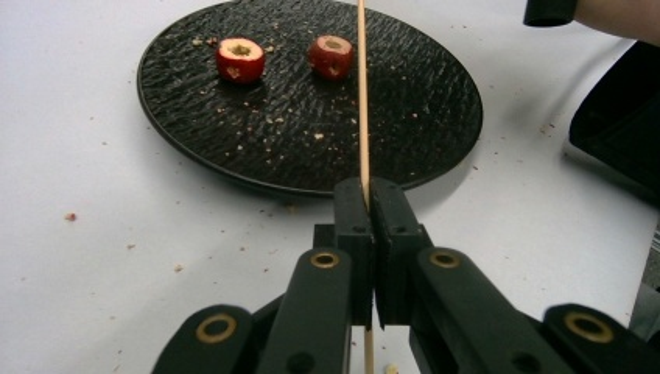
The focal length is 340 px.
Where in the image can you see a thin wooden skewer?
(361,100)

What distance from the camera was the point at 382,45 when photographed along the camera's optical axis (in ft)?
0.854

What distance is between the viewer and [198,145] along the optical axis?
15.8cm

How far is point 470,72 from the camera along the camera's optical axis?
0.281 m

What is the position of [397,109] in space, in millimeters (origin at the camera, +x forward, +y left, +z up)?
(216, -43, 50)

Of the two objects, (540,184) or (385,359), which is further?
(540,184)

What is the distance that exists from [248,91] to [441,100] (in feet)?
0.406

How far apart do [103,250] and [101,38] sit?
0.595 ft

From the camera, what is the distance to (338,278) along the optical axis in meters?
0.066

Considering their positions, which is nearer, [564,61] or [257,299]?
[257,299]

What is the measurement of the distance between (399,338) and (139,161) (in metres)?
0.152

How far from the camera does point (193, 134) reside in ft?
0.540

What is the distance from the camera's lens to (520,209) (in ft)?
0.617

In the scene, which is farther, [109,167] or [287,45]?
[287,45]

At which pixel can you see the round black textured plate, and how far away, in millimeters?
[436,117], 209 millimeters

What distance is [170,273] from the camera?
13.9 cm

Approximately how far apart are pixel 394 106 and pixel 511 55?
0.172 metres

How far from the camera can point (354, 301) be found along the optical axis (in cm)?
7.9

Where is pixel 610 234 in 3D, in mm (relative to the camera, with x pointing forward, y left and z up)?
(184, -154, -26)
